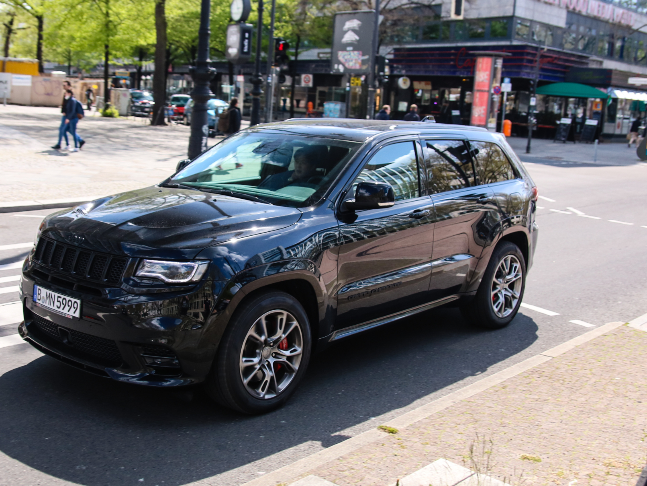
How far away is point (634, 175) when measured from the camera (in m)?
26.9

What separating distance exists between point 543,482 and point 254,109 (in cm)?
2552

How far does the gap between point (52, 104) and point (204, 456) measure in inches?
1914

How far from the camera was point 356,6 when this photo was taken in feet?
148

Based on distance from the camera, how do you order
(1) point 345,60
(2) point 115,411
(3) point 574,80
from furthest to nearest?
(3) point 574,80 > (1) point 345,60 > (2) point 115,411

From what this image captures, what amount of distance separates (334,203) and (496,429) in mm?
1746

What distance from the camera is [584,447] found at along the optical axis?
14.3 ft

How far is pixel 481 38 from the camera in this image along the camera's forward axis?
154ft

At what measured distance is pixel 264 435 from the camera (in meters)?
4.46

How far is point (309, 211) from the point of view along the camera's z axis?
16.4 feet

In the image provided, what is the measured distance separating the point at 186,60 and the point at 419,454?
211 ft

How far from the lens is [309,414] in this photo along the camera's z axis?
4806 millimetres

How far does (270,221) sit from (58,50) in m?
66.6

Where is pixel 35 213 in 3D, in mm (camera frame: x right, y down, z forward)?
(-4500, -468, 11680)

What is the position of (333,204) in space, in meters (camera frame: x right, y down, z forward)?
(0.06, -0.25, 5.13)

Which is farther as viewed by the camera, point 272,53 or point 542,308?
point 272,53

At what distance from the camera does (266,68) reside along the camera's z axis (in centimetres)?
4308

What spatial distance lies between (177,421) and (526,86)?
1831 inches

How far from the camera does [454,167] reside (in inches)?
252

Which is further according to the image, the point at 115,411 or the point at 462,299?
the point at 462,299

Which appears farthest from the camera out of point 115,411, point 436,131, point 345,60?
point 345,60

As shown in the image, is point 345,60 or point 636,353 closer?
point 636,353

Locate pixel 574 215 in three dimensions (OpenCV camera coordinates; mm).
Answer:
(4814, -529, 15134)
